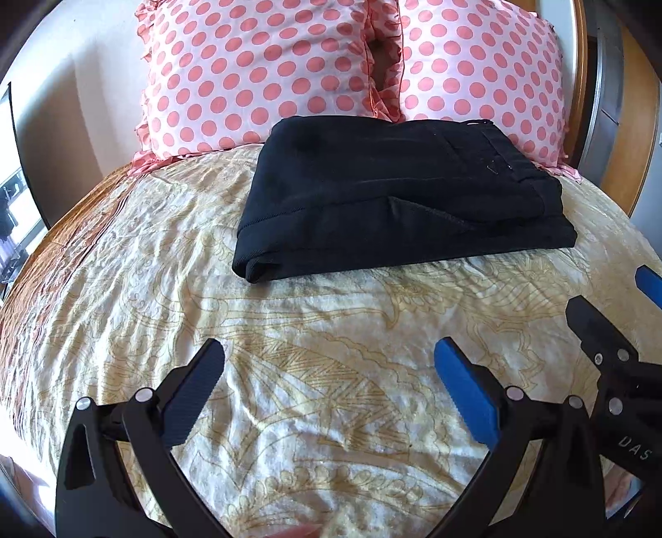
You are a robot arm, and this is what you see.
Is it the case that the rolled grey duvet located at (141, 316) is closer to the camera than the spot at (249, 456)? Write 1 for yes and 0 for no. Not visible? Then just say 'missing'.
missing
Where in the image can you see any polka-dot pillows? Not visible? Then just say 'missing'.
(257, 75)
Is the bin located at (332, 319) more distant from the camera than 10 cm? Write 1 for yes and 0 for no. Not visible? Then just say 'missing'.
missing
